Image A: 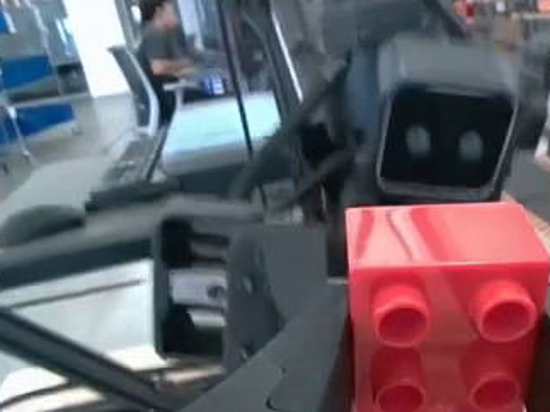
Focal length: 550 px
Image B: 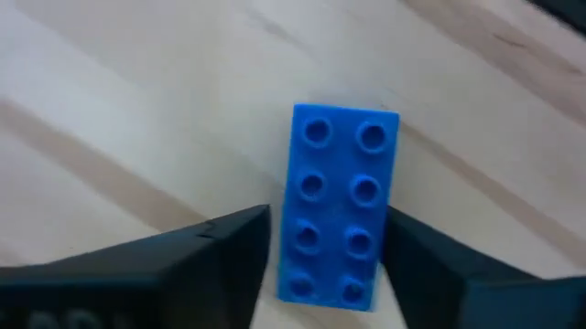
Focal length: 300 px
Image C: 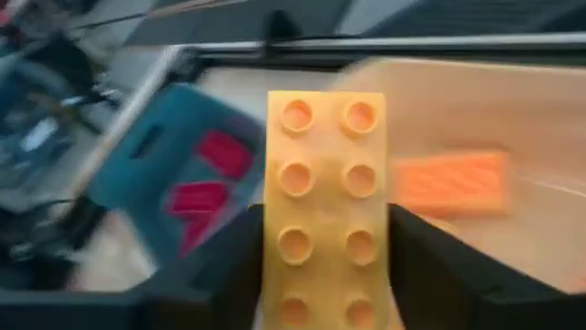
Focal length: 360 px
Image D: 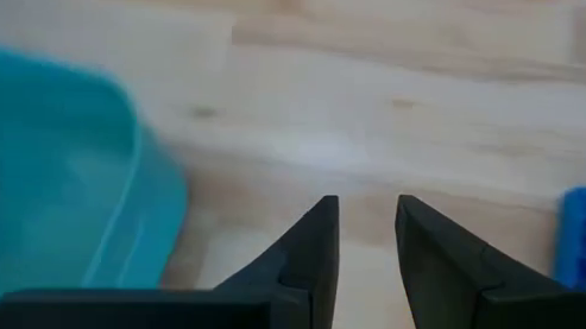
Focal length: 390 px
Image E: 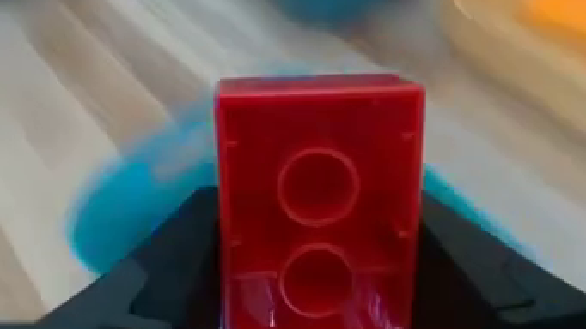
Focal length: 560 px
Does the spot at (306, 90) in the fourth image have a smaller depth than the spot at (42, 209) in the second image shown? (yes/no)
No

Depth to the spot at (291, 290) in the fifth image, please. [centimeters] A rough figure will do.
9 cm

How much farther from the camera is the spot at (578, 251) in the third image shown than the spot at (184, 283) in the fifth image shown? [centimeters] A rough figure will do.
12 cm

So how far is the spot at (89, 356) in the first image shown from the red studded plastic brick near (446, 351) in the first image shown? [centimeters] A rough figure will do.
40 cm

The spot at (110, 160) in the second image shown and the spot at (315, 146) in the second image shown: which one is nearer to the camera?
The spot at (315, 146) in the second image shown

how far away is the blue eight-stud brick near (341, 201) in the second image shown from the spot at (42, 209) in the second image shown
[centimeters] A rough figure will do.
12 cm

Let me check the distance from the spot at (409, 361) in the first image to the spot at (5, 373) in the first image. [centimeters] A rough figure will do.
61 cm

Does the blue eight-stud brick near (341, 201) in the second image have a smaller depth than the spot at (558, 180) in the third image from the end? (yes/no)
Yes

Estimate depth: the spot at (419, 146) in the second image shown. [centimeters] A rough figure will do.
11 cm

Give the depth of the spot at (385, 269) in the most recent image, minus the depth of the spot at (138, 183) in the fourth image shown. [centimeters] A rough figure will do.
-7 cm

